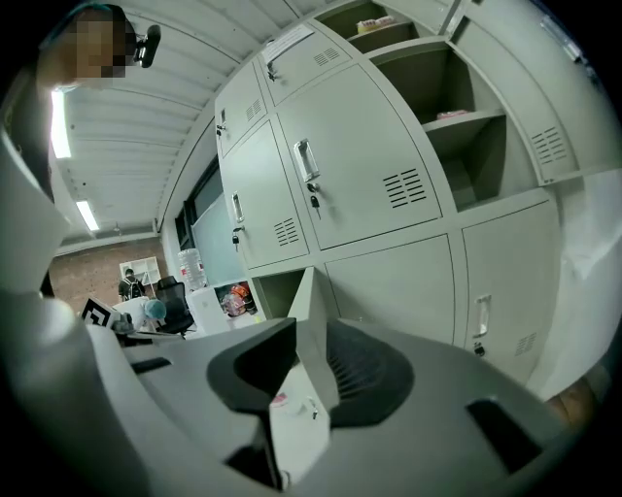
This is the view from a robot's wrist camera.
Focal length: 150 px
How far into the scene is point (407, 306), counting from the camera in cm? It's roughly 26.1 centimetres from the lens.
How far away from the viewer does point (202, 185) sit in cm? Around 210.7 centimetres.
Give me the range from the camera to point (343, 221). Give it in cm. It's roughly 30.4 centimetres from the lens.
